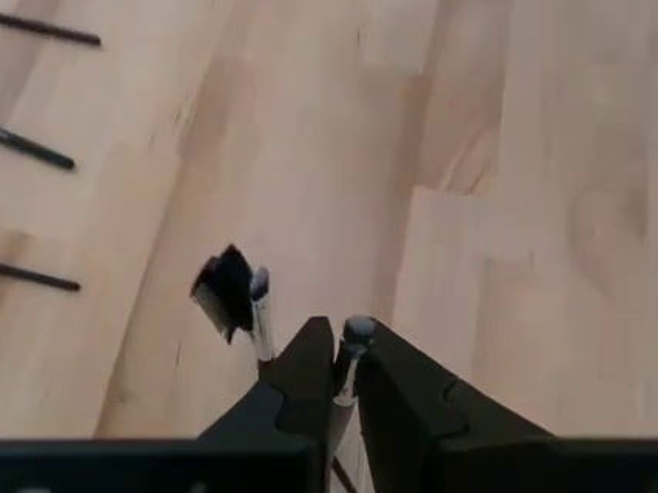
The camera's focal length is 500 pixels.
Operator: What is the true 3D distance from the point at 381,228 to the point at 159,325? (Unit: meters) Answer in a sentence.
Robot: That's roughly 0.13m.
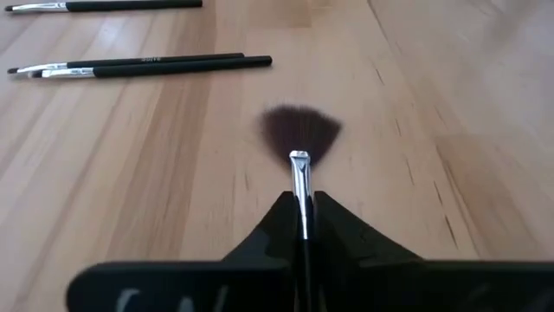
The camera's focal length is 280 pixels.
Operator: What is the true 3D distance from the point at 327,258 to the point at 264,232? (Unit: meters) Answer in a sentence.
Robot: That's roughly 0.02m.
